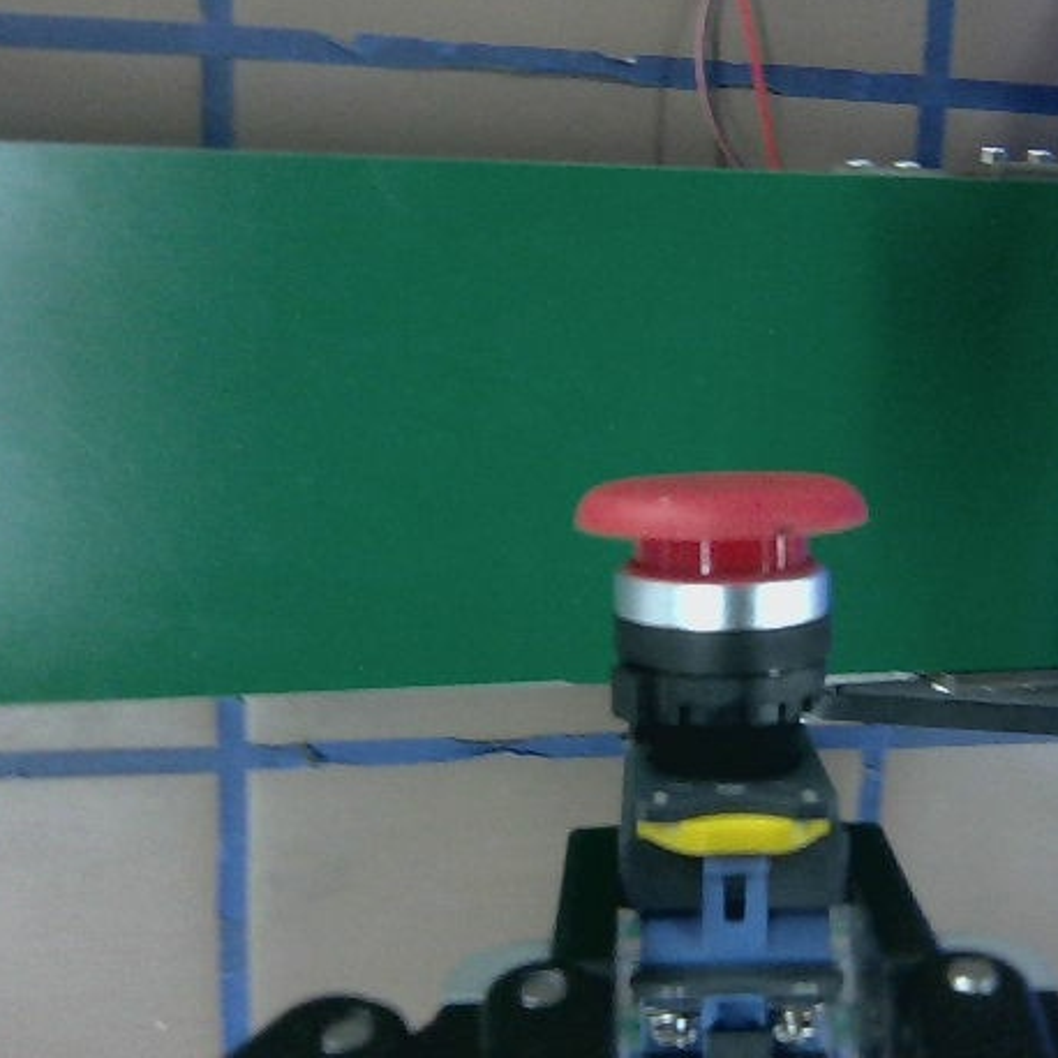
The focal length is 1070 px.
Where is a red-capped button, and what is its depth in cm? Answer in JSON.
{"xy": [698, 525], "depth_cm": 14.1}
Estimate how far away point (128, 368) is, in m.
0.274
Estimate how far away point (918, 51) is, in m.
0.363
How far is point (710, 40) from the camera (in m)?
0.351
